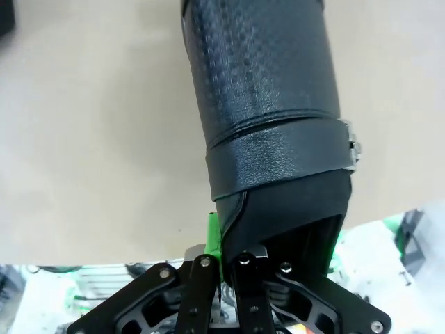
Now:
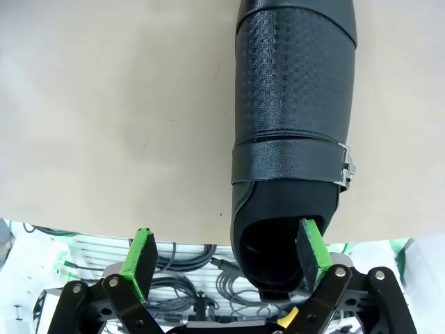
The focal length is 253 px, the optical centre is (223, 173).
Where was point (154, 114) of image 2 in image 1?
[97, 154]
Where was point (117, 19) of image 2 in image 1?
[48, 83]
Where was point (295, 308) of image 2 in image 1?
hidden
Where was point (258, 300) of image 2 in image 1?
hidden
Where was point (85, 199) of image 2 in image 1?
[66, 235]
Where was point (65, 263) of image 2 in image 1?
[75, 297]
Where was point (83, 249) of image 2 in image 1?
[89, 282]
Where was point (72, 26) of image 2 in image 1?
[18, 95]
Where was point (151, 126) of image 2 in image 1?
[97, 164]
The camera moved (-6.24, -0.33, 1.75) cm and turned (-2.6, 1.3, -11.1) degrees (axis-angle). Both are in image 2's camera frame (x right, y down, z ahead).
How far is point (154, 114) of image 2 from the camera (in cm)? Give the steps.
In image 1: (97, 154)
Lens distortion: too large to triangulate
Estimated depth ≈ 19.9 cm
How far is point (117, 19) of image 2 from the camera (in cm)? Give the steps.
In image 1: (48, 83)
Lens distortion: too large to triangulate
Estimated depth ≈ 15.3 cm
